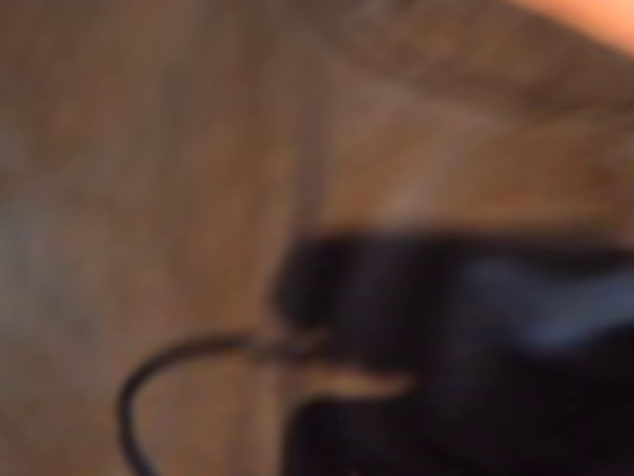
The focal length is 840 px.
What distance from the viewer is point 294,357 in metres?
0.216

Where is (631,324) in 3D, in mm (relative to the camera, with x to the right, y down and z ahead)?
(75, 21, 198)

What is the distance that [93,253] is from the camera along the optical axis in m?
0.240

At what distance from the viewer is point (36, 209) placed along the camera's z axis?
0.246 m

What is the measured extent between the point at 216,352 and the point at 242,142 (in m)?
0.059

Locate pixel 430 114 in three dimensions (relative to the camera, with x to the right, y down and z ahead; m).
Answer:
(0.030, -0.032, 0.225)

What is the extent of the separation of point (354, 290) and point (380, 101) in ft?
0.172

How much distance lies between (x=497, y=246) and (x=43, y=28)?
5.94 inches

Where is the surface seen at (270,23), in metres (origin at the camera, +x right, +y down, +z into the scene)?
(-0.013, -0.060, 0.245)

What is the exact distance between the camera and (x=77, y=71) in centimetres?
25.7

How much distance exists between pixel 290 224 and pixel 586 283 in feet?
0.255

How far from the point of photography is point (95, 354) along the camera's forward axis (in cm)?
22.8

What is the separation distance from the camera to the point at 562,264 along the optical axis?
20.6 centimetres

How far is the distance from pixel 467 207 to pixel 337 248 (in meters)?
0.035

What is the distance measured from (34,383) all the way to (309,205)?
8.9 centimetres

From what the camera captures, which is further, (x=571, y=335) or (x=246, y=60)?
(x=246, y=60)

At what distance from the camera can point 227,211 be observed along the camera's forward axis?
234 millimetres

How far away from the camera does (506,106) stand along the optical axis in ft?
0.723

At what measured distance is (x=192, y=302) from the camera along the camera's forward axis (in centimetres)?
22.8
